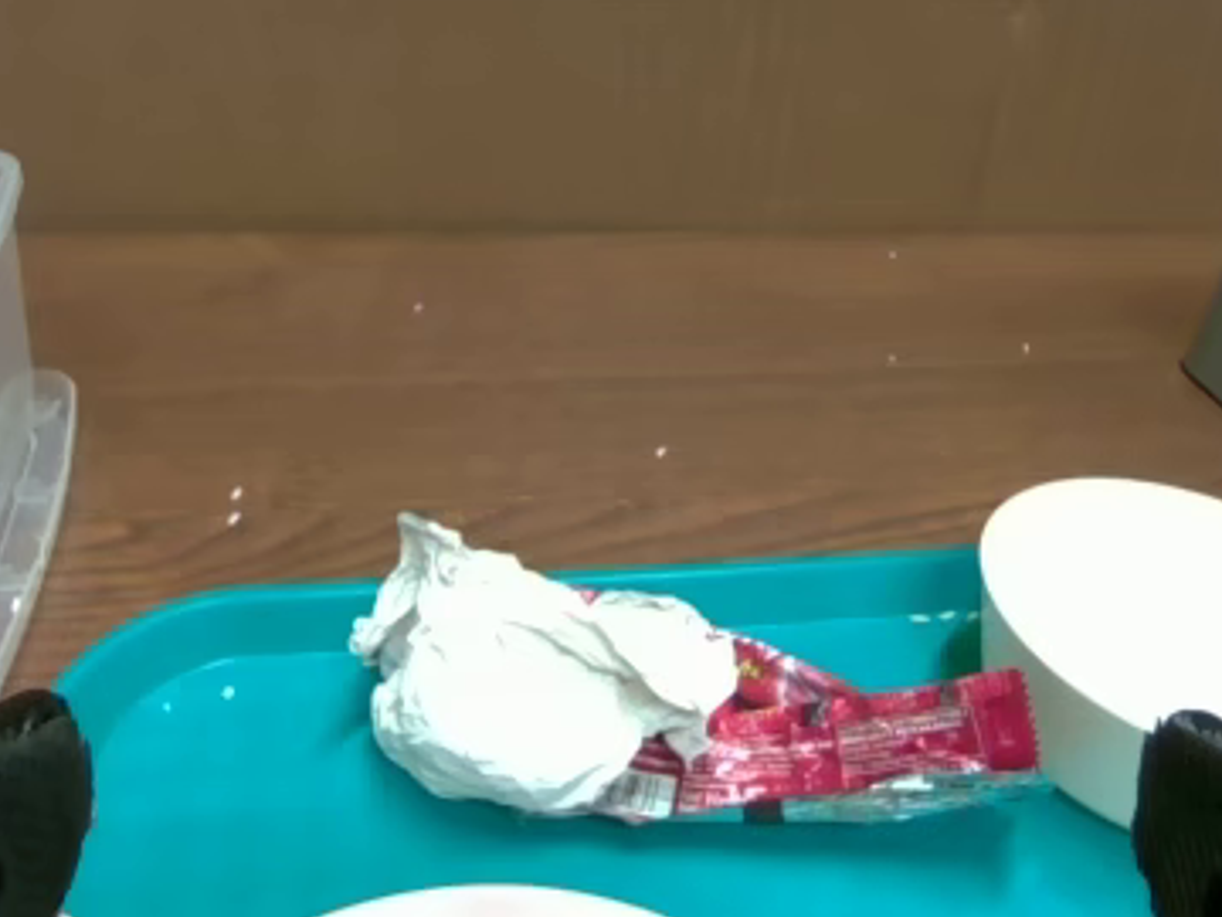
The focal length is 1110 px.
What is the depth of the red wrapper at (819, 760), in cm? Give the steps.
True size ~ 3.9 cm
Edge pixels: (819, 670), (819, 820)
Apparent size = 820 - 670 = 150 px
Depth = focal length * true size / apparent size = 1110 * 3.9 / 150 = 28.9 cm
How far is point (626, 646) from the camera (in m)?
0.28
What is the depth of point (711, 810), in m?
0.27
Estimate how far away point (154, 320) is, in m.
0.50
